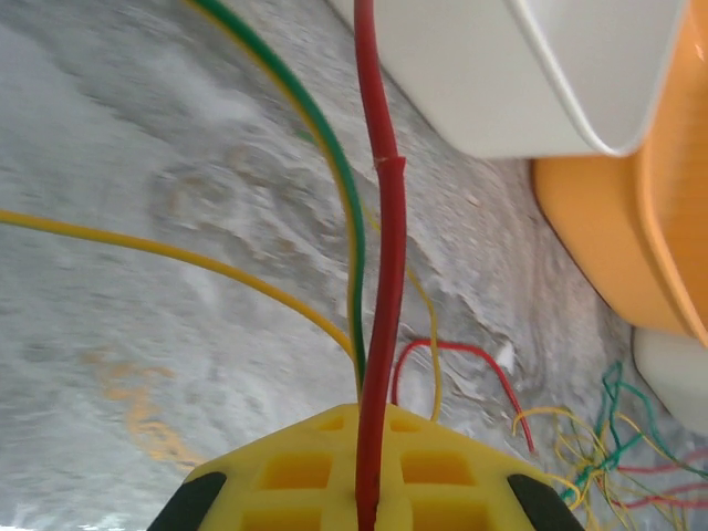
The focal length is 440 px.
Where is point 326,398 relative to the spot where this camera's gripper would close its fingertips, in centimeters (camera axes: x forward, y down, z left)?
(9.3, 2.2, 1.5)

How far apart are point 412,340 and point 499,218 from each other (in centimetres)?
9.7

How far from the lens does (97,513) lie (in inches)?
5.21

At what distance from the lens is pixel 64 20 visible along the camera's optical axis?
0.120m

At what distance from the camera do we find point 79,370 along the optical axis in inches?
5.00

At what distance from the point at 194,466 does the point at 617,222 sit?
0.238 meters

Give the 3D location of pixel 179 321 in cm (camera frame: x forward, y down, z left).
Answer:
(14.5, 1.8, 6.0)

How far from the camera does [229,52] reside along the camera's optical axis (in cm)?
15.0

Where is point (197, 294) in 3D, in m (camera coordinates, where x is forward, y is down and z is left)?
(0.148, 0.010, 0.055)

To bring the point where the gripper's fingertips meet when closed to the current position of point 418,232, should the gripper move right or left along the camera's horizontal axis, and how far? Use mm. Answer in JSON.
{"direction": "right", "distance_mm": 28}

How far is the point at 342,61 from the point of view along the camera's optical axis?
0.180 m

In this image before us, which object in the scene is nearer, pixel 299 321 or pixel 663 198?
pixel 299 321

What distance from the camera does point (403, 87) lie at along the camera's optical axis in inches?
7.54

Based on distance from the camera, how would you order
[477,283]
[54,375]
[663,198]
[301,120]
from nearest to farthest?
[54,375] < [301,120] < [477,283] < [663,198]

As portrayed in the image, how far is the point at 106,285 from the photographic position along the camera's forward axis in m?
0.130

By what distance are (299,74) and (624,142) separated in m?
0.141

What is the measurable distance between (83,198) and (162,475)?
93 mm

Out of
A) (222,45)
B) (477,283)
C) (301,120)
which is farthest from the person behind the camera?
(477,283)

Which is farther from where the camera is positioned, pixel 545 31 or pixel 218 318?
pixel 545 31

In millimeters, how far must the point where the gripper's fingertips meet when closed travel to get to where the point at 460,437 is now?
25

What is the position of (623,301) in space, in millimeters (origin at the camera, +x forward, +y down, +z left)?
(323, 26, -198)

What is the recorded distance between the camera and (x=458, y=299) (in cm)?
24.0

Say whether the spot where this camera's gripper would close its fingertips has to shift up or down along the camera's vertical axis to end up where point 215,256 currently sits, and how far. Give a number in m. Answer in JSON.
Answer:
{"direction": "up", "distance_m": 0.039}

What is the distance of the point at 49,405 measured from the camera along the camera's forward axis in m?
0.123

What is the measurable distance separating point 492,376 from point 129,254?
0.703ft

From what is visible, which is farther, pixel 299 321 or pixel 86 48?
pixel 299 321

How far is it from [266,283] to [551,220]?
203 millimetres
